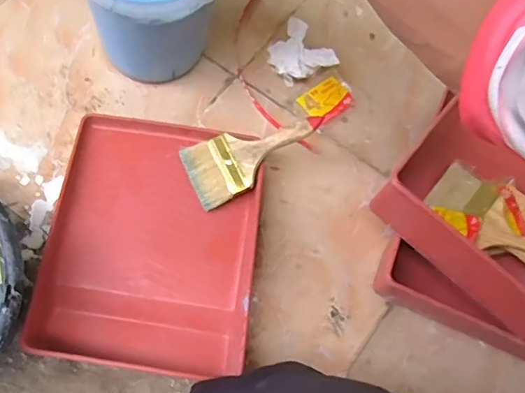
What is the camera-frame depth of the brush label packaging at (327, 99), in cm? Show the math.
Opposite edges: (306, 118), (350, 90)
Real size parallel to the image plane ≈ 8.5 cm
Size in the image = √((350 - 306)² + (118 - 90)²) = 52 px
Focal length ≈ 500 px
Depth = focal length · real size / size in the image = 500 · 8.5 / 52 = 81.7 cm
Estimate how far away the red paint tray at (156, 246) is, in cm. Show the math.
Opposite edges: (169, 122), (128, 367)
Real size parallel to the image plane ≈ 35.9 cm
Size in the image = √((169 - 128)² + (367 - 122)²) = 248 px
Depth = focal length · real size / size in the image = 500 · 35.9 / 248 = 72.4 cm
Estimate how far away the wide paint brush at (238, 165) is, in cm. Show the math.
Opposite edges: (190, 182), (312, 125)
Real size parallel to the image plane ≈ 19.4 cm
Size in the image = √((312 - 190)² + (182 - 125)²) = 135 px
Depth = focal length · real size / size in the image = 500 · 19.4 / 135 = 71.9 cm
